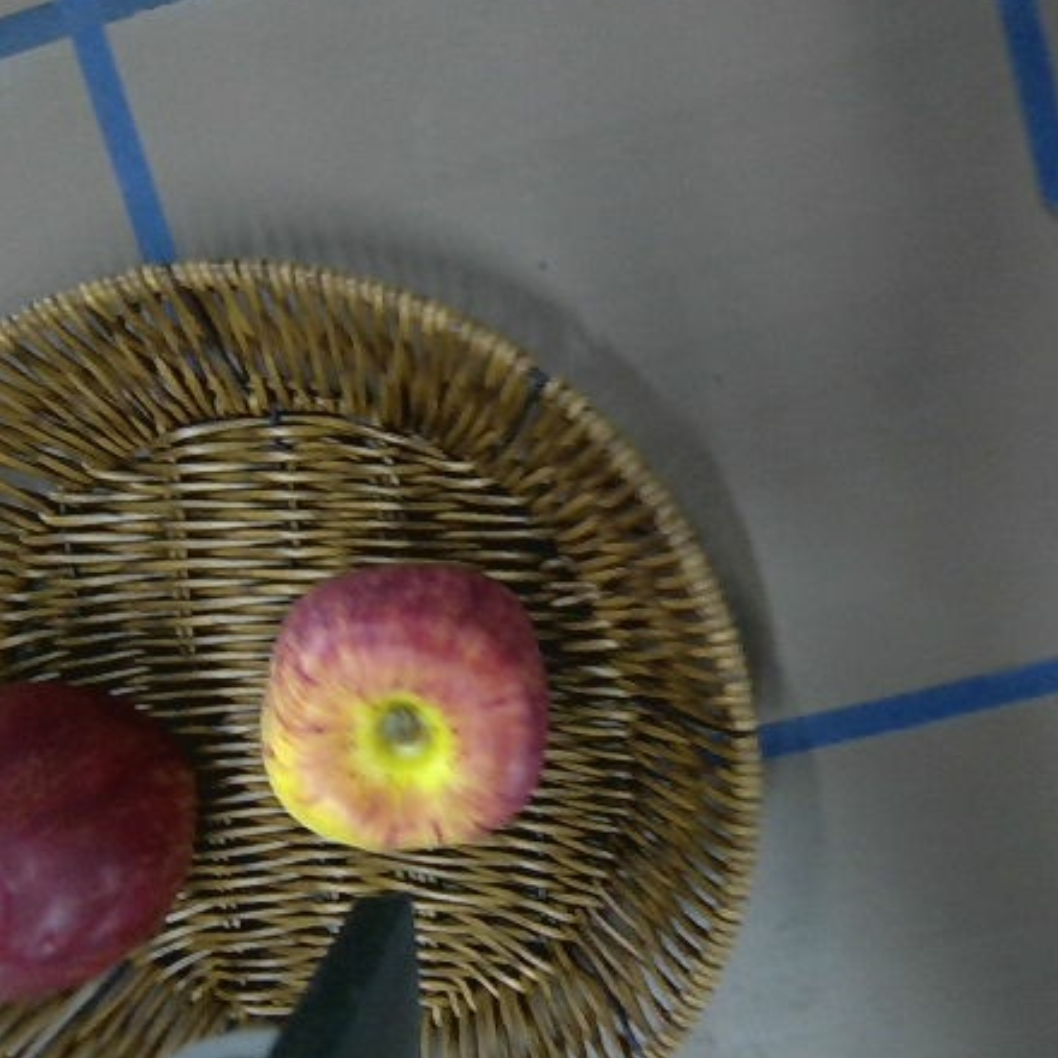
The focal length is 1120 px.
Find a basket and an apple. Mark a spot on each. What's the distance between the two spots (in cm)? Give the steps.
Basket: at (109, 491), depth: about 30.9 cm
Apple: at (407, 693), depth: about 24.4 cm
Difference in the image plane: about 10.8 cm
Depth difference = 30.9 - 24.4 = 6.5 cm
Total distance = sqrt(difference in the image plane^2 + depth difference^2) = sqrt(10.8^2 + 6.5^2) = 12.6 cm
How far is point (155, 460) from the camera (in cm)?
30.2
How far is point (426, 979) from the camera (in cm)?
32.0
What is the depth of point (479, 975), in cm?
32.0
